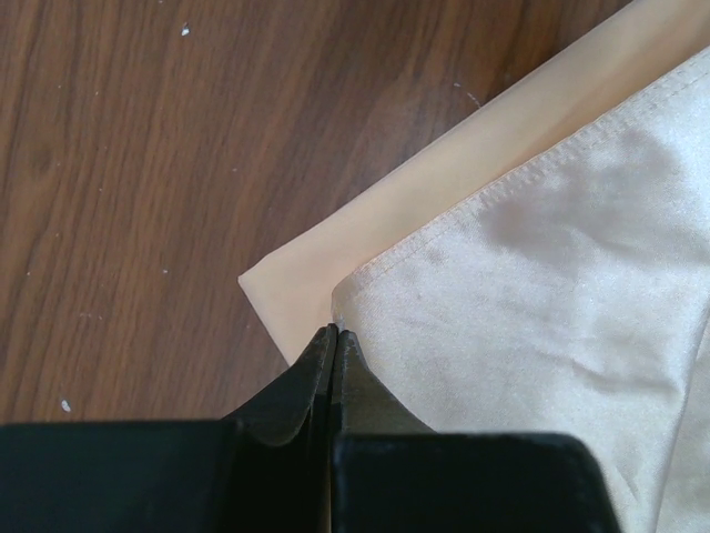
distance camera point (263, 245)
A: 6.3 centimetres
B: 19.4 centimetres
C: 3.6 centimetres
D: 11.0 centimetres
B

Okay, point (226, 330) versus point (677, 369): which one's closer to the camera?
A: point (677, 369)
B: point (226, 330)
A

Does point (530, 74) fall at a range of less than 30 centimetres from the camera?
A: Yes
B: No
A

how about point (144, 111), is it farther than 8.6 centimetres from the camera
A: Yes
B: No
A

